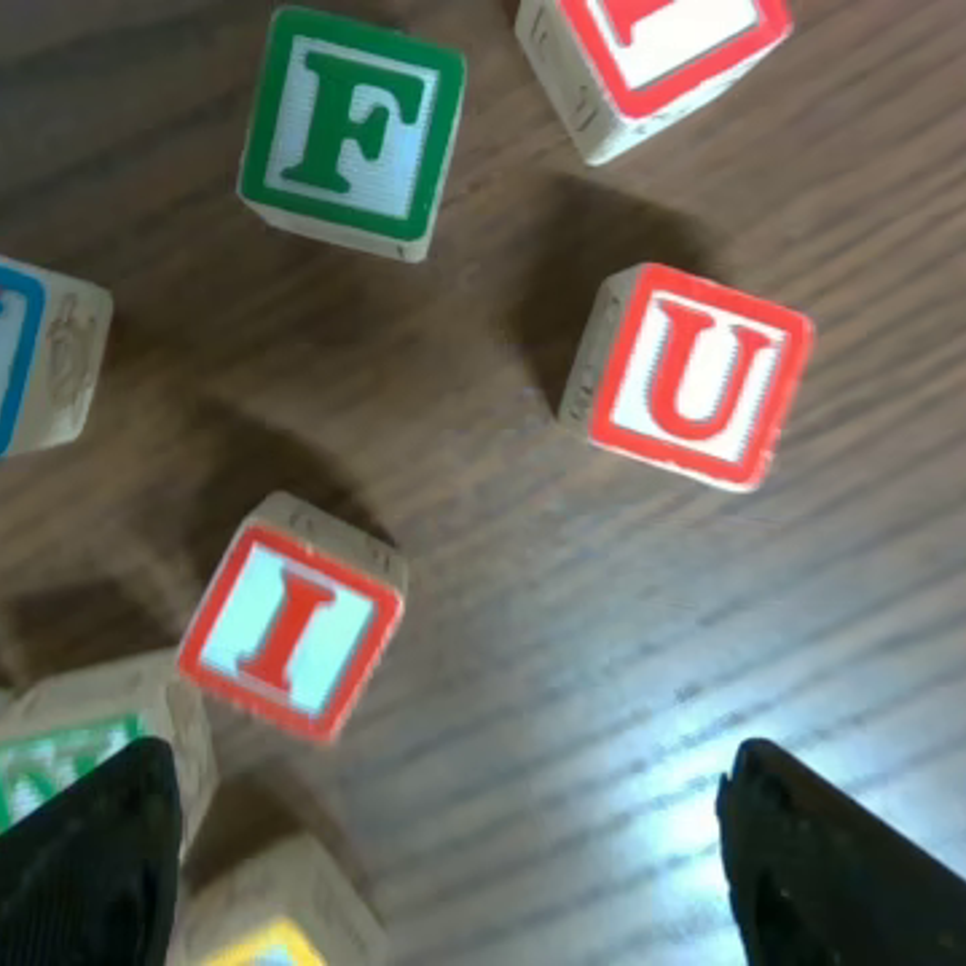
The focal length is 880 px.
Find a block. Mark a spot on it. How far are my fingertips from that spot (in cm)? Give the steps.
Where the fingertips would meet: pixel (435, 792), depth ≈ 9.5 cm
Block: pixel (358, 105), depth ≈ 13.2 cm
Forward = object depth − fingertip depth = 13.2 − 9.5 = 3.7 cm
Right of the fingertips ≈ -1.2 cm
Down from the fingertips ≈ -9.1 cm
Total distance = √(forward² + right² + down²) = √(3.7² + (-1.2)² + (-9.1)²) = 9.9 cm
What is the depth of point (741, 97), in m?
0.16
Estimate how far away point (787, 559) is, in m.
0.17
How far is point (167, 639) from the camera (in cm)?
17.4
